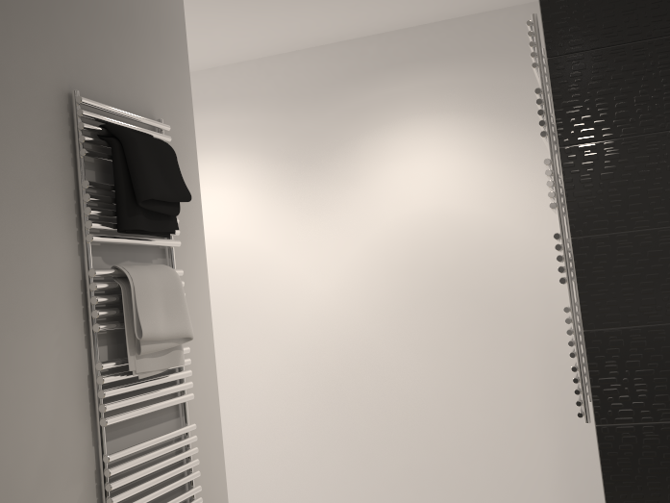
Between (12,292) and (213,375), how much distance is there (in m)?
1.01

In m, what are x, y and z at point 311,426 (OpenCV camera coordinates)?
(-0.11, 0.83, 4.10)

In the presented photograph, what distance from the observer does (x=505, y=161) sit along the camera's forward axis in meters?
3.84

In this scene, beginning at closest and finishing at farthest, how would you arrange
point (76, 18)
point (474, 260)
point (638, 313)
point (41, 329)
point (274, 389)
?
point (41, 329) < point (76, 18) < point (638, 313) < point (474, 260) < point (274, 389)

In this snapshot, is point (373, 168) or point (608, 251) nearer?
point (608, 251)

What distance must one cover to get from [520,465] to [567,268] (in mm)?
1445

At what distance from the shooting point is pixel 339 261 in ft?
13.4

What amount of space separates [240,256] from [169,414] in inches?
70.1

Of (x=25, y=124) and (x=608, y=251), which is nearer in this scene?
(x=25, y=124)

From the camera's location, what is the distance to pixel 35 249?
1.99 meters

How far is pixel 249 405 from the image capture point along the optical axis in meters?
4.20

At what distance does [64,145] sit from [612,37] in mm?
1631

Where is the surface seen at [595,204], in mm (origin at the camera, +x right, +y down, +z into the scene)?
(783, -143, 2581)

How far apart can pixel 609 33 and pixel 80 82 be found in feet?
5.13

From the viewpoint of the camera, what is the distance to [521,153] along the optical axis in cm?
382

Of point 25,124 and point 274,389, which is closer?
point 25,124

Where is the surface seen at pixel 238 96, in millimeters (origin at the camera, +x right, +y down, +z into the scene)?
(-485, -780, 4254)

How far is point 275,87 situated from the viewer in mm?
4196

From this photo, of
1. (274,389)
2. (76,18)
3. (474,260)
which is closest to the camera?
(76,18)

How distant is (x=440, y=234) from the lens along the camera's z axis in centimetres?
393

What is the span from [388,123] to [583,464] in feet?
5.71

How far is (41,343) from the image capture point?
1.98 meters

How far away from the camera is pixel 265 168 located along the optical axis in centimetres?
420
